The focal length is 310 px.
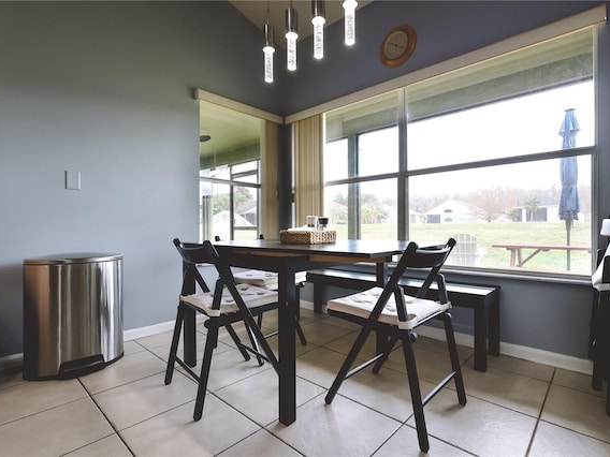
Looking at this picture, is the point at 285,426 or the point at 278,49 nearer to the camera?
the point at 285,426

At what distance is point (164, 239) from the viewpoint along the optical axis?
3.04m

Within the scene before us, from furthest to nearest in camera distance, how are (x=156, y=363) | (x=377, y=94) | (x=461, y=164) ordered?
(x=377, y=94), (x=461, y=164), (x=156, y=363)

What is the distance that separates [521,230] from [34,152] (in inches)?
148

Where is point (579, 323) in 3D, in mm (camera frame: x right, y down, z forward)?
(1882, 651, 2092)

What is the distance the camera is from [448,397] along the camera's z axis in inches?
69.2

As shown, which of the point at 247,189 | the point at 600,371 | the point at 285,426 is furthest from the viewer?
the point at 247,189

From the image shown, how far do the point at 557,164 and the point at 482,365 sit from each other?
5.12 ft

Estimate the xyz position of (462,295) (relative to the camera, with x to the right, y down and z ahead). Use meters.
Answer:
(1.15, 0.49, 2.25)

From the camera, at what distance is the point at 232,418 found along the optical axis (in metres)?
1.60

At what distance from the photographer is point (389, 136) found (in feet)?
10.7

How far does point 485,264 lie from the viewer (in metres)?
2.64

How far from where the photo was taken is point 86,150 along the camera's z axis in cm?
258

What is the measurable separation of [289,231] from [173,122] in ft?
6.21

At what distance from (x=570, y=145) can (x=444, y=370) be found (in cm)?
184

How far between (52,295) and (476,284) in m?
3.09

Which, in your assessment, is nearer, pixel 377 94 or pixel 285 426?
pixel 285 426

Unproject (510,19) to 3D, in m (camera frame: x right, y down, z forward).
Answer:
(1.62, -1.64, 2.41)

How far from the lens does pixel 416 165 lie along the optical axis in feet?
9.95

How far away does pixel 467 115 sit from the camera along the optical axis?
2.74m

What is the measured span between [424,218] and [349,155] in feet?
3.83

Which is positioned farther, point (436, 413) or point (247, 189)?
point (247, 189)

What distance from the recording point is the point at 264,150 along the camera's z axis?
3.98 m
